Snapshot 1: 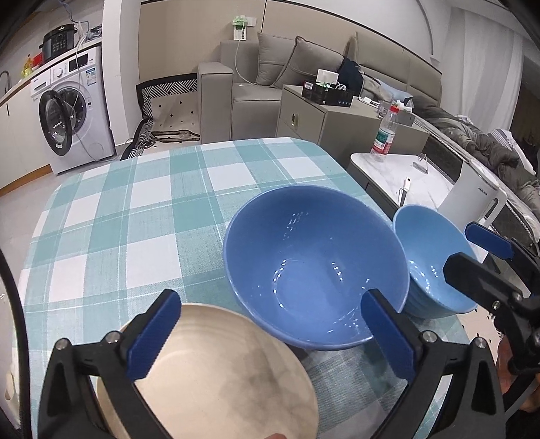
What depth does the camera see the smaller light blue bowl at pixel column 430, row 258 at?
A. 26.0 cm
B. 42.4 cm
A. 26.0 cm
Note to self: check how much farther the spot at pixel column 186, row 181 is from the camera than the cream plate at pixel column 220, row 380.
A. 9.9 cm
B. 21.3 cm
B. 21.3 cm
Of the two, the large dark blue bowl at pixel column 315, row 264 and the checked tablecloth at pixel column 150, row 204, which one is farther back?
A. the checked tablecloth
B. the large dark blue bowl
A. the checked tablecloth
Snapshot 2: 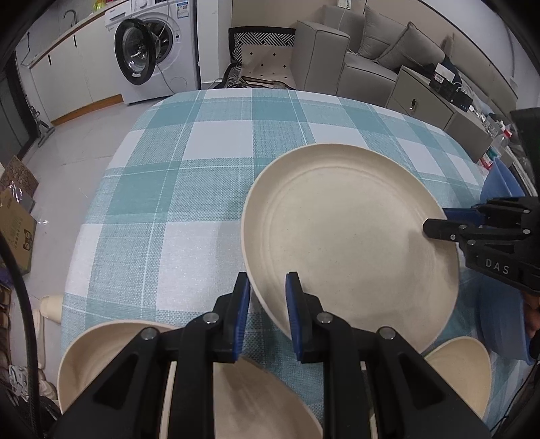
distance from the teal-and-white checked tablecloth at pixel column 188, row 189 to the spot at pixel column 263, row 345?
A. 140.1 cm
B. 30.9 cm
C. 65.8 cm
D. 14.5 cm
D. 14.5 cm
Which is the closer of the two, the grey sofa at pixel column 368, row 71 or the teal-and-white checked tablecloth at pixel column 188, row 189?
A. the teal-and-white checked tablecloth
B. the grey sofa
A. the teal-and-white checked tablecloth
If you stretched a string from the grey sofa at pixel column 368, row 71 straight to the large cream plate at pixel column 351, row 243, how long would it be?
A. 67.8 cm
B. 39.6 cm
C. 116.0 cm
C. 116.0 cm
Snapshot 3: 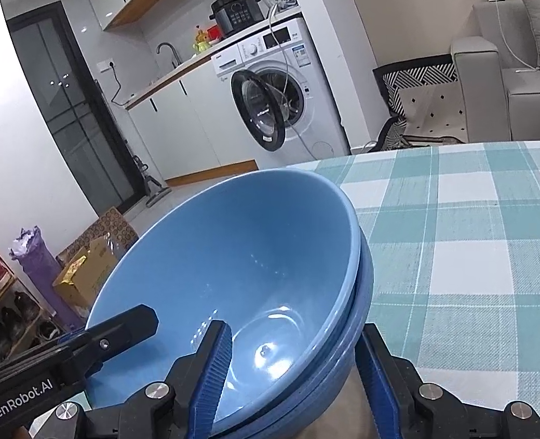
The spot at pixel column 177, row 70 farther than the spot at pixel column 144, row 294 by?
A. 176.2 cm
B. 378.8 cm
A. 176.2 cm
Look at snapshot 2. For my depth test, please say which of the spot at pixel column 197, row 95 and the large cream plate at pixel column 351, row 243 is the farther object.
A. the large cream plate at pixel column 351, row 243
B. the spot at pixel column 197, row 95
B. the spot at pixel column 197, row 95
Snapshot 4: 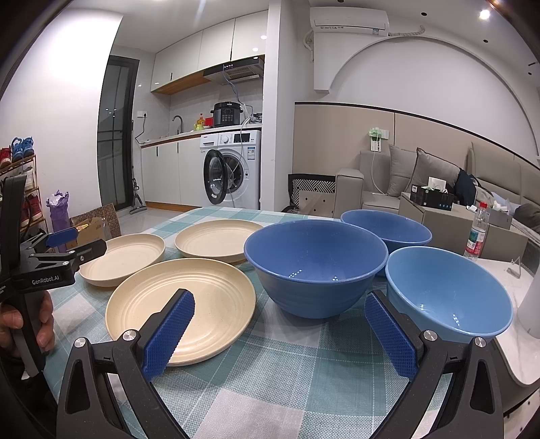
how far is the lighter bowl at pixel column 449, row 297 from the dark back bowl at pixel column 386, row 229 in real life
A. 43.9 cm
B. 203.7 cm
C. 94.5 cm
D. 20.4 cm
D. 20.4 cm
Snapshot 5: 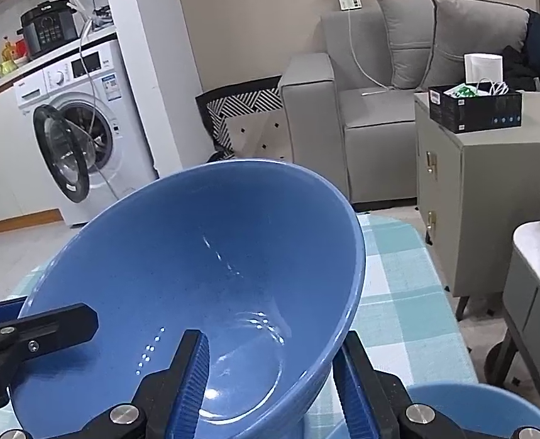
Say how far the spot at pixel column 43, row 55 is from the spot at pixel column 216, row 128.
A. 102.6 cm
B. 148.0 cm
A. 102.6 cm
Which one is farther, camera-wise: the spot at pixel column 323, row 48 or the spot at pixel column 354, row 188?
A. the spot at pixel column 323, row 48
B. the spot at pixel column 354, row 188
A. the spot at pixel column 323, row 48
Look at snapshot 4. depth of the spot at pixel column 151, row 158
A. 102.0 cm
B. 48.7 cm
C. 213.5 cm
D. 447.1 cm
C. 213.5 cm
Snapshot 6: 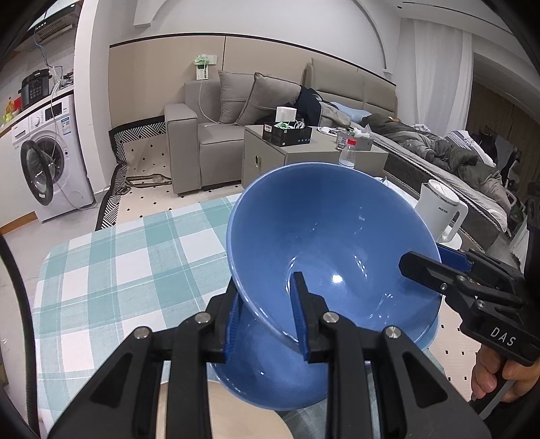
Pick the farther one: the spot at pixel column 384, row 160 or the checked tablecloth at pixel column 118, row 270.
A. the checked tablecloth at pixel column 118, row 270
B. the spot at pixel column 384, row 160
B. the spot at pixel column 384, row 160
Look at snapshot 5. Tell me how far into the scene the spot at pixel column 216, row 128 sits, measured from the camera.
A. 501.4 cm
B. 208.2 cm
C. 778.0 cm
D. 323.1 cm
B. 208.2 cm
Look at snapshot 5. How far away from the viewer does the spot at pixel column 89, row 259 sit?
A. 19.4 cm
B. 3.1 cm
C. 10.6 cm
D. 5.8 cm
A. 19.4 cm
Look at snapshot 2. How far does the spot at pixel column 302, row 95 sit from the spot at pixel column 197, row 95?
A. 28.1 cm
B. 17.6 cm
B. 17.6 cm
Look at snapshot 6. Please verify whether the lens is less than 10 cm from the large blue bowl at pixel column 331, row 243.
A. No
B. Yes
A. No
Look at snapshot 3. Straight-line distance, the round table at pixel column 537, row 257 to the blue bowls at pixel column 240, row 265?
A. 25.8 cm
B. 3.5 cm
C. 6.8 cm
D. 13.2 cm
A. 25.8 cm
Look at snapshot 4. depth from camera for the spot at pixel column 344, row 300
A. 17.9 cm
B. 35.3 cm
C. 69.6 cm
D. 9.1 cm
A. 17.9 cm
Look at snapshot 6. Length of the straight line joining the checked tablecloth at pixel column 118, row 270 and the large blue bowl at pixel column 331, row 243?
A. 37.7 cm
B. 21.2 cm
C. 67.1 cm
A. 37.7 cm
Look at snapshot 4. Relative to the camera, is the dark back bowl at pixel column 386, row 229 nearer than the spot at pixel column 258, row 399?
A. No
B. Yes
A. No
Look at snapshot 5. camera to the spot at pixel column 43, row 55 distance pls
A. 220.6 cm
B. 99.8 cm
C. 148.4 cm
C. 148.4 cm
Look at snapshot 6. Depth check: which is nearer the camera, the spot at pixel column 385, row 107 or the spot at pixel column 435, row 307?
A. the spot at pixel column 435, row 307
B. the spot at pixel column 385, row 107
A. the spot at pixel column 435, row 307
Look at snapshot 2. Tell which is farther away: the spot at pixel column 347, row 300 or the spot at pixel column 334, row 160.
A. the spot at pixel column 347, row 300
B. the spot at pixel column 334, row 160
B. the spot at pixel column 334, row 160
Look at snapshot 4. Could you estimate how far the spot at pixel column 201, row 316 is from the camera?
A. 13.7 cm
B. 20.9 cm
B. 20.9 cm
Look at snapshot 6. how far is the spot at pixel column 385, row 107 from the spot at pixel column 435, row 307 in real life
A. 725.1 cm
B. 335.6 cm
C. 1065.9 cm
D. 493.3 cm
B. 335.6 cm
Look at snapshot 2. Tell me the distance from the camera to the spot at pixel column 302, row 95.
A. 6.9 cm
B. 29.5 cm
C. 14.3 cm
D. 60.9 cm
B. 29.5 cm
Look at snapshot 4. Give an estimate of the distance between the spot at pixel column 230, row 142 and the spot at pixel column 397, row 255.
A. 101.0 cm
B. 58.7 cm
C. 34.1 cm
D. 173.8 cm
D. 173.8 cm
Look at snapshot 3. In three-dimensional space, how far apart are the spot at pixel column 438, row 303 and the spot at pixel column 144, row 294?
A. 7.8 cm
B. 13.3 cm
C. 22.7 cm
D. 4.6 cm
C. 22.7 cm
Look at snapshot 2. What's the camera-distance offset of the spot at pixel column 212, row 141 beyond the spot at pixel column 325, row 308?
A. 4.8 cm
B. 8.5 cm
B. 8.5 cm
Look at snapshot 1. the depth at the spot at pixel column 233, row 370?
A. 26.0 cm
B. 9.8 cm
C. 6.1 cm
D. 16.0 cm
D. 16.0 cm
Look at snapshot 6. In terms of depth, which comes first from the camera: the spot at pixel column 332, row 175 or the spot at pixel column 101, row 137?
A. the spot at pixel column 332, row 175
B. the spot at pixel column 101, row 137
A. the spot at pixel column 332, row 175
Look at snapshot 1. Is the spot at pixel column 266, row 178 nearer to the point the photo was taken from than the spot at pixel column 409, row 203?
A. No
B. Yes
B. Yes
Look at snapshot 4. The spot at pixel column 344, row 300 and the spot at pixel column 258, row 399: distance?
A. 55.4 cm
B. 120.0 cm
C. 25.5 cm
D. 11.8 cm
D. 11.8 cm
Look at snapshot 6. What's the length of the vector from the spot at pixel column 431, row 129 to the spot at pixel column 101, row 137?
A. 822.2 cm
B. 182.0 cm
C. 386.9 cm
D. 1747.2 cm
C. 386.9 cm
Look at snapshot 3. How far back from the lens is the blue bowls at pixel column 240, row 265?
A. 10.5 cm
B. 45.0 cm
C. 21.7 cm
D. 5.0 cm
C. 21.7 cm
